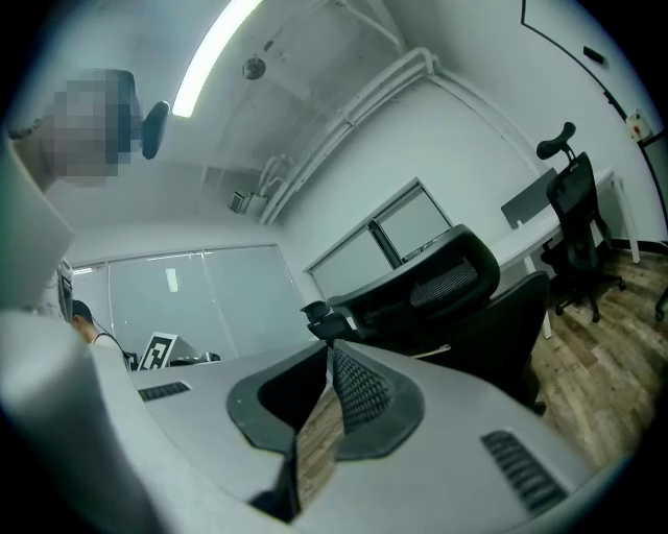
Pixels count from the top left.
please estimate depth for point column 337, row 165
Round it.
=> 198 cm.
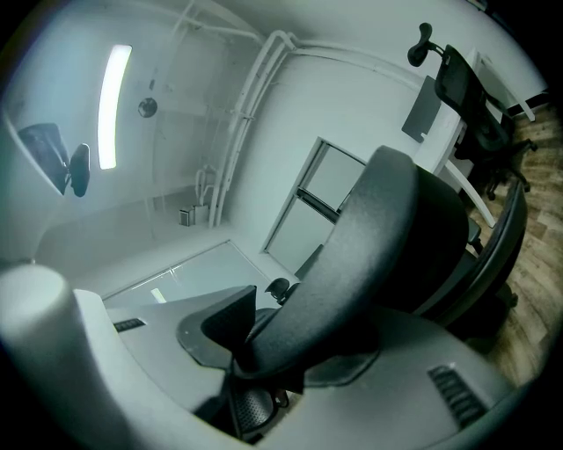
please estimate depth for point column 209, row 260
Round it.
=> 202 cm.
